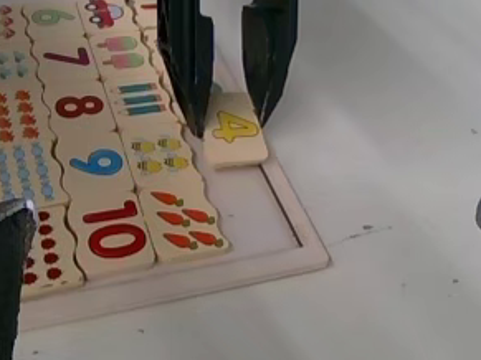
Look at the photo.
Q1. What is the distance between the camera and the puzzle board? Give it in mm.
A1. 245 mm

Q2. Straight-line distance, the small wooden tile @ (109,230) to the puzzle board @ (142,227)? Give it in mm.
A2. 13 mm

Q3. Measure the width of the small wooden tile @ (109,230) from the image. Give it in mm.
A3. 25 mm

Q4. How far into the scene is the small wooden tile @ (109,230), counting from the camera? Give it in mm.
A4. 241 mm

